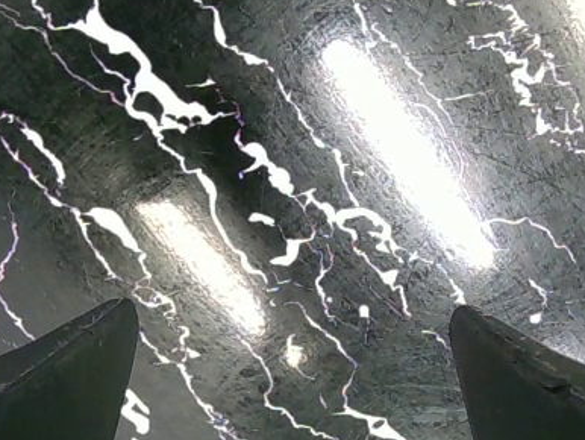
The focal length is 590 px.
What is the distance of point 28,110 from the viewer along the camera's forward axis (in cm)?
24.1

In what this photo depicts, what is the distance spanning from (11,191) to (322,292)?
143mm

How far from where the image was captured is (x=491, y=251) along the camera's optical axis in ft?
0.931

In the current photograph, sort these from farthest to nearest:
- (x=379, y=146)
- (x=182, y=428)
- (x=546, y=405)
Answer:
(x=182, y=428)
(x=379, y=146)
(x=546, y=405)

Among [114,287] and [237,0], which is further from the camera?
[114,287]

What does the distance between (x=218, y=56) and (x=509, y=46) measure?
0.125 metres

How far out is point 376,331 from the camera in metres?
0.288

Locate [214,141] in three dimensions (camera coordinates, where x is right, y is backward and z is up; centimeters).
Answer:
(-3.3, -25.3, 3.3)

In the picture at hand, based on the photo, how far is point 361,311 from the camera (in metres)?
0.284

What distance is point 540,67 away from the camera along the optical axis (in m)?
0.261

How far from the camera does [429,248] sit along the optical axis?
10.99 inches

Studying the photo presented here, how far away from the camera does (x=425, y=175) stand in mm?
269

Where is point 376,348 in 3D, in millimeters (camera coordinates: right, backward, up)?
(42, -291, -64)

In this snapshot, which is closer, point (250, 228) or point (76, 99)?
point (76, 99)

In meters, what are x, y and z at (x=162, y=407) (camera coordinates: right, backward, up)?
(-0.063, -0.286, -0.092)

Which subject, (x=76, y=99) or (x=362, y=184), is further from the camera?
(x=362, y=184)

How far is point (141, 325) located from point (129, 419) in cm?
5.1

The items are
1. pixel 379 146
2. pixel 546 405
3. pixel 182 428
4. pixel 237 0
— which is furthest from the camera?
pixel 182 428

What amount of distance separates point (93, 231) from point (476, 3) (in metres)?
0.190

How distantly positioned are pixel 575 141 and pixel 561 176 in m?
0.017

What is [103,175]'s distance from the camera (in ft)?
0.825

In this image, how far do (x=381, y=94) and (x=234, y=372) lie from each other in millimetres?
147

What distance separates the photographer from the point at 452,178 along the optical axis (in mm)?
271
